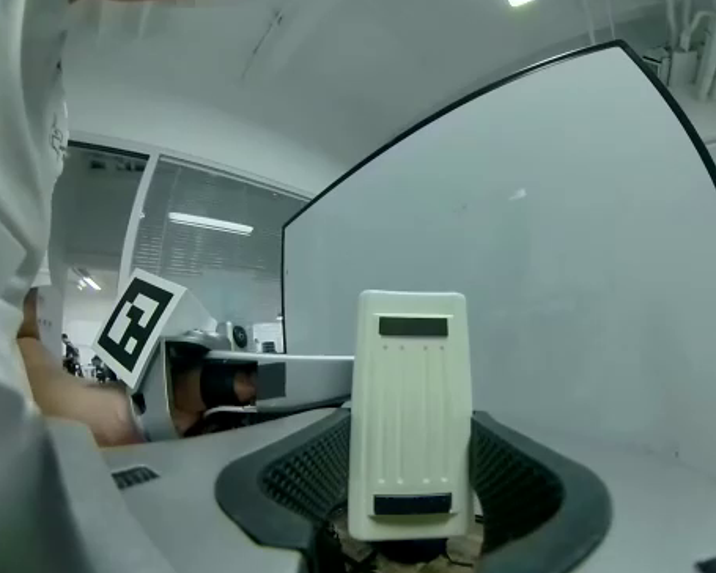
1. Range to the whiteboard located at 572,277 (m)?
It's 0.263 m away.
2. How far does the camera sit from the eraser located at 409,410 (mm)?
Its depth is about 89 mm.
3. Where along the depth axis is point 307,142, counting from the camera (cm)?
Approximately 206.1 cm.
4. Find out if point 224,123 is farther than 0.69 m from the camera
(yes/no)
Yes.
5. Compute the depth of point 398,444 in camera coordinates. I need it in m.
Approximately 0.083 m.
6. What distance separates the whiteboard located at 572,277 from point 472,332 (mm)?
I get 190 mm.
